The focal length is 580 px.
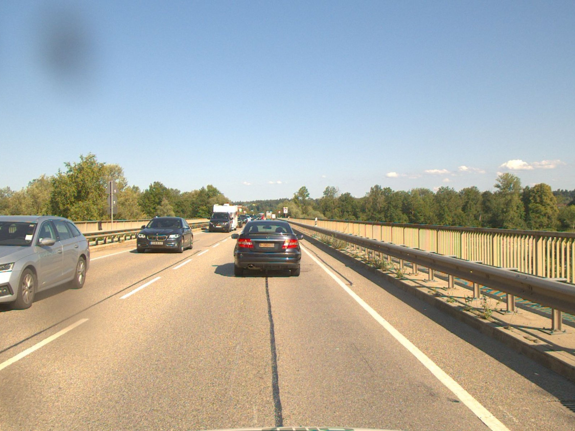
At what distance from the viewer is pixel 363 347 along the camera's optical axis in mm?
6945

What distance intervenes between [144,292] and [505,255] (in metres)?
7.26

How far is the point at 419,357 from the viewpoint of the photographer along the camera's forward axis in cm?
644

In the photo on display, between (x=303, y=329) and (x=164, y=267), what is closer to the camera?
(x=303, y=329)

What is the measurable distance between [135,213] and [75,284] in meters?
33.8

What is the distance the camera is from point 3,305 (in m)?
8.99

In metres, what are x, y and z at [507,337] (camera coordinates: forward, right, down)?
(6.97, 2.62, 1.38)

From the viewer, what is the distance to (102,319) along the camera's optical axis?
8.88 metres

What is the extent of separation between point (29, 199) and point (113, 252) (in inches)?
920

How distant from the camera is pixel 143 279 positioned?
573 inches

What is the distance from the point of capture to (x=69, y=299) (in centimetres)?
1098

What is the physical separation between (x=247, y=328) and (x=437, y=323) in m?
2.77

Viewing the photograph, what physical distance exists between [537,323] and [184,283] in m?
8.36

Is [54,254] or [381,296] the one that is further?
[381,296]

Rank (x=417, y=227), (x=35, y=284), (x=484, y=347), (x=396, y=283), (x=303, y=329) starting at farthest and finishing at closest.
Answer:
(x=417, y=227) > (x=396, y=283) > (x=35, y=284) > (x=303, y=329) > (x=484, y=347)

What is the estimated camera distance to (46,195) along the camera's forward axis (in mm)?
47127

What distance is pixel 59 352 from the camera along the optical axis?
6.66m

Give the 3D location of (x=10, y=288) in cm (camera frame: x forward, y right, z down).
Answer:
(896, -431, 108)

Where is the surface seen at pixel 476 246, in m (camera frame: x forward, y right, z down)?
(12.81, 4.15, 0.66)

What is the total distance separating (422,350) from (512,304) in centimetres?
204

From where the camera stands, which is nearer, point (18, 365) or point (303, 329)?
point (18, 365)

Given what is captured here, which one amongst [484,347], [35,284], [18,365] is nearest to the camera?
[18,365]

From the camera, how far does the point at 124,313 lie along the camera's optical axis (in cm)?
948
